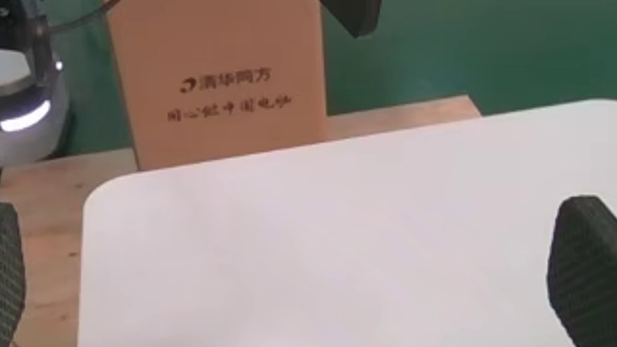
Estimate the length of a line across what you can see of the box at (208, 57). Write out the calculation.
True size ~ 39.7 cm
Edges: (119, 72), (320, 39)
Size in the image = sqrt((320 - 119)**2 + (72 - 39)**2) = 204 px
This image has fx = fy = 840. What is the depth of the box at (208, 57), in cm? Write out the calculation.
Depth = focal length * true size / size in the image = 840 * 39.7 / 204 = 163.5 cm
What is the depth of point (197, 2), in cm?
156.5
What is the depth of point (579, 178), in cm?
79.8
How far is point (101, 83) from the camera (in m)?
2.810
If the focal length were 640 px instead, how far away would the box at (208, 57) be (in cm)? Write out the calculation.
Depth = focal length * true size / size in the image = 640 * 39.7 / 204 = 124.5 cm
